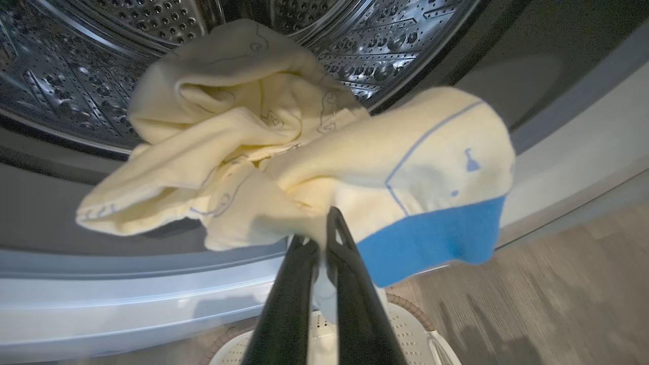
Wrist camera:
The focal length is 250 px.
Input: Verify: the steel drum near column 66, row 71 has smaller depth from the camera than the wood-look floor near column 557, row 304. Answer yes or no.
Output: Yes.
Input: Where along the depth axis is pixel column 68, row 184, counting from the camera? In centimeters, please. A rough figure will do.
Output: 15
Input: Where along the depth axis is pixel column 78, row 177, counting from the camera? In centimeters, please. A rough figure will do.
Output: 16
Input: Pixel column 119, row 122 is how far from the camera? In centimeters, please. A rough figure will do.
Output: 24
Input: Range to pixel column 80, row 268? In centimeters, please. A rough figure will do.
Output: 13
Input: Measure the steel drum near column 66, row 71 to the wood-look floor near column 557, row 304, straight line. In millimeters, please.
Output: 851
